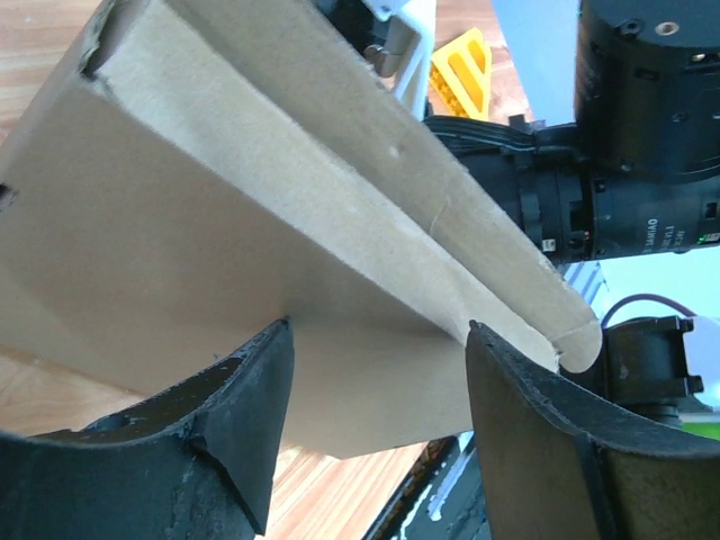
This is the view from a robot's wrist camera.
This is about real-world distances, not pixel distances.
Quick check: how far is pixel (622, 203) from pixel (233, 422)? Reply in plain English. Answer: Taking depth into account, pixel (622, 203) and pixel (233, 422) are 5.8 inches apart.
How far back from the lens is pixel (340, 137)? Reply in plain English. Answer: The estimated depth of pixel (340, 137) from the camera is 4.7 inches.
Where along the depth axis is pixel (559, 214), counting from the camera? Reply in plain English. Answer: The distance from the camera to pixel (559, 214) is 6.8 inches.
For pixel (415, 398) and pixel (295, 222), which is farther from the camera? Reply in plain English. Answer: Of pixel (415, 398) and pixel (295, 222), the one farther from the camera is pixel (415, 398).
